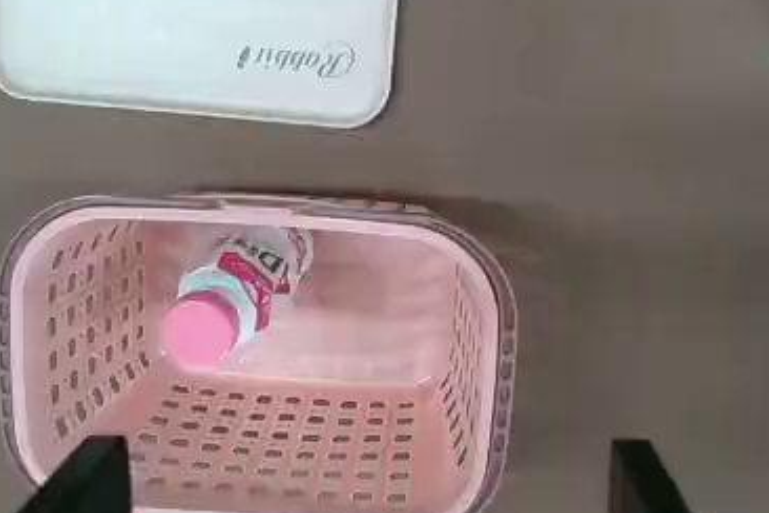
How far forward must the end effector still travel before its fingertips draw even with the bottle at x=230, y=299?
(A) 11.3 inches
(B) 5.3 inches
A
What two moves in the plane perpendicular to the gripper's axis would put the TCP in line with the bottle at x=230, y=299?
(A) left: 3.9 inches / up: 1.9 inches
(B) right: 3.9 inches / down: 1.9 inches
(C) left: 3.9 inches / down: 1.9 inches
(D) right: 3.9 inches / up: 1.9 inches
C
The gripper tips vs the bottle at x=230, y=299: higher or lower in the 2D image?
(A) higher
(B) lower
B
